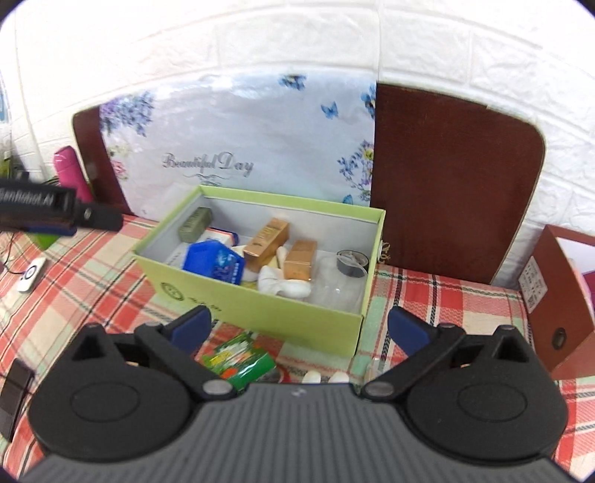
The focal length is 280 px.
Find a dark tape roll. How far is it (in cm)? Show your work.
Position in the image: (351, 263)
Opposite edges: (350, 277), (353, 250)
Size in the image = √((353 - 350)² + (277 - 250)²) = 27 px
Real size ≈ 3.7 cm
Depth = focal length · real size / size in the image = 280 · 3.7 / 27 = 38.4 cm
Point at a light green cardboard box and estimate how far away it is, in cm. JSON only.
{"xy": [260, 312], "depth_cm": 26.5}
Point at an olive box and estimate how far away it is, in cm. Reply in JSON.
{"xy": [195, 224], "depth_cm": 37.5}
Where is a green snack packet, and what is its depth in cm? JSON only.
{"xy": [240, 362], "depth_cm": 24.2}
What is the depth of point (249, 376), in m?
0.234
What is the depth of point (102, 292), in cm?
35.6
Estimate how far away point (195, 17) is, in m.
0.256
